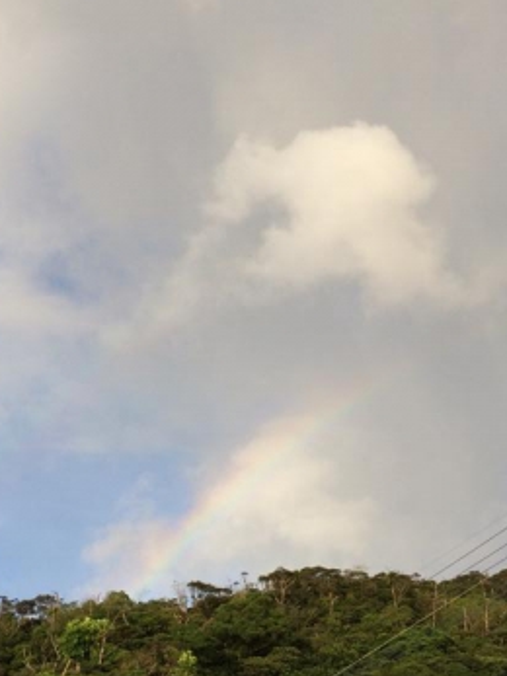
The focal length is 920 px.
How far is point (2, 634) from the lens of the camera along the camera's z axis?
197 ft

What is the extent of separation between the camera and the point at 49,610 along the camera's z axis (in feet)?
220

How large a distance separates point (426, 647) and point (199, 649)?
531 inches

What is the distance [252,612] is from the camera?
58.0 m

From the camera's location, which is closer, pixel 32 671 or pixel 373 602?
pixel 32 671

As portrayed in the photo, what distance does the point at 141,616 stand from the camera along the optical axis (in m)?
59.4

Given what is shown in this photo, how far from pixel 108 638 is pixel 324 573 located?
20902 mm

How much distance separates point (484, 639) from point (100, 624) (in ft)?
157

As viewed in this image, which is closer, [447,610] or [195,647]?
[195,647]

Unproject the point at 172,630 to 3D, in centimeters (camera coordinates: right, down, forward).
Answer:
(-509, 1854, 5673)

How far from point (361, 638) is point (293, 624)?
18.2 ft

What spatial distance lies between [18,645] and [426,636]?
26012 mm

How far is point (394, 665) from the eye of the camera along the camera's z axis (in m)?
51.2

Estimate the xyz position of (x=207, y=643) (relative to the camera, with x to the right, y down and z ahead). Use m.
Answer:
(-2.73, 18.36, 53.71)

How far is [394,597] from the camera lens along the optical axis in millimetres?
65192

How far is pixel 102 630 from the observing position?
15.1 m

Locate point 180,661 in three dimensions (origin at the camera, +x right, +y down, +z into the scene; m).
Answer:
(-1.27, 5.68, 15.67)

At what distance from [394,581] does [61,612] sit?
81.6 ft

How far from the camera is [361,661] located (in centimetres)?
5044

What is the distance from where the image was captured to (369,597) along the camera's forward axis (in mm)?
65569

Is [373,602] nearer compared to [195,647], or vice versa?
[195,647]
